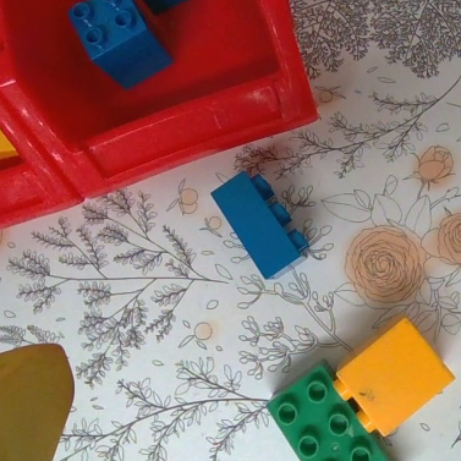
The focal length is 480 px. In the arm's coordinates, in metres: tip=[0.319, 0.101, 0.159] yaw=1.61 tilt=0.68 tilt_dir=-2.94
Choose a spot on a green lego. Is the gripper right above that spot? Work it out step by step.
Green lego: pixel (330, 442)
Where the gripper would land: (344, 324)
Error right in the picture ≈ -0.007 m
Error up in the picture ≈ -0.048 m
Picture right, in the arm's axes = (cos(yaw), sin(yaw)) = (cos(1.61), sin(1.61)) = (-0.039, 0.999)
Picture up, in the arm's axes = (-sin(yaw), cos(yaw)) = (-0.999, -0.039)
Move = error right × picture right + error up × picture up = -0.007 × (-0.039, 0.999) + (-0.048) × (-0.999, -0.039) = (0.048, -0.005) m
Target = tip + move = (0.319, 0.101) + (0.048, -0.005) = (0.367, 0.096) m
Distance to move = √(0.048² + (-0.005)²) = 0.048 m
Lined up (within 0.02 m)? 0.048 ≥ 0.02, so no
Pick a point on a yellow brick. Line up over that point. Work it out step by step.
Yellow brick: pixel (395, 374)
Where the gripper would land: (344, 324)
Error right in the picture ≈ 0.022 m
Error up in the picture ≈ -0.018 m
Picture right, in the arm's axes = (cos(yaw), sin(yaw)) = (cos(1.61), sin(1.61)) = (-0.039, 0.999)
Picture up, in the arm's axes = (-sin(yaw), cos(yaw)) = (-0.999, -0.039)
Move = error right × picture right + error up × picture up = 0.022 × (-0.039, 0.999) + (-0.018) × (-0.999, -0.039) = (0.017, 0.023) m
Target = tip + move = (0.319, 0.101) + (0.017, 0.023) = (0.336, 0.124) m
Distance to move = √(0.017² + 0.023²) = 0.029 m
Lined up before the move (within 0.02 m)? 0.029 ≥ 0.02, so no
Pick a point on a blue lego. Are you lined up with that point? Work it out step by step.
Blue lego: pixel (257, 218)
Where the gripper would land: (344, 324)
Error right in the picture ≈ -0.036 m
Error up in the picture ≈ 0.048 m
Picture right, in the arm's axes = (cos(yaw), sin(yaw)) = (cos(1.61), sin(1.61)) = (-0.039, 0.999)
Picture up, in the arm's axes = (-sin(yaw), cos(yaw)) = (-0.999, -0.039)
Move = error right × picture right + error up × picture up = -0.036 × (-0.039, 0.999) + 0.048 × (-0.999, -0.039) = (-0.047, -0.038) m
Target = tip + move = (0.319, 0.101) + (-0.047, -0.038) = (0.272, 0.063) m
Distance to move = √((-0.047)² + (-0.038)²) = 0.060 m
Lined up (within 0.02 m)? 0.060 ≥ 0.02, so no
